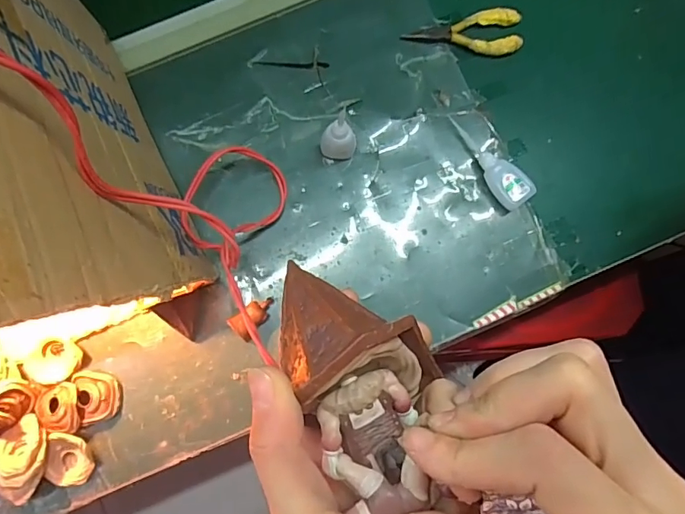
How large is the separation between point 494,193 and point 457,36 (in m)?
0.175

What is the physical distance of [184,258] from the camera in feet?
1.322

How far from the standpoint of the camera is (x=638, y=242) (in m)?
0.521

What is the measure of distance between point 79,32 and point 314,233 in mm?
278

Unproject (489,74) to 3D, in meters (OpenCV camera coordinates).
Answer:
(0.159, -0.199, 0.531)

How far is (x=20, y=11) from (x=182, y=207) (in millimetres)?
158

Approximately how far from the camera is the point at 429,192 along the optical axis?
0.513 meters

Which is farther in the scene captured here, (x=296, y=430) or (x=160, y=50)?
(x=160, y=50)

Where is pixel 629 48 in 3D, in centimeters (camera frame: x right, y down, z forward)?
(31.3, -22.8, 54.3)

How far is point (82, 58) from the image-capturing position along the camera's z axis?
1.230ft

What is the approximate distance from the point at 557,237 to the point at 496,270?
7.3 cm

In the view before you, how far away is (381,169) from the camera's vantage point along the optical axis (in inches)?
20.15

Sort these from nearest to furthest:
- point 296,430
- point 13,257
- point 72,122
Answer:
point 296,430, point 13,257, point 72,122

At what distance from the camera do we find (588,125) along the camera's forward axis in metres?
0.537

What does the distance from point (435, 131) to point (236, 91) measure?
0.719ft

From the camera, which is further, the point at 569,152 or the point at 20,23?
the point at 569,152

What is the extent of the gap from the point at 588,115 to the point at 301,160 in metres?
0.316

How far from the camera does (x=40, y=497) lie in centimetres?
44.8

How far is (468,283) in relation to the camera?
50.3 cm

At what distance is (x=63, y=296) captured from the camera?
0.241 meters

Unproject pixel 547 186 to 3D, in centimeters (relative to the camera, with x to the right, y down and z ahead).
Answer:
(21.6, -7.5, 52.3)

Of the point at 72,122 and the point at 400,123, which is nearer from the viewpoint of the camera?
the point at 72,122

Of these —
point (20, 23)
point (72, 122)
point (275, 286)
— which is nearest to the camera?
point (72, 122)
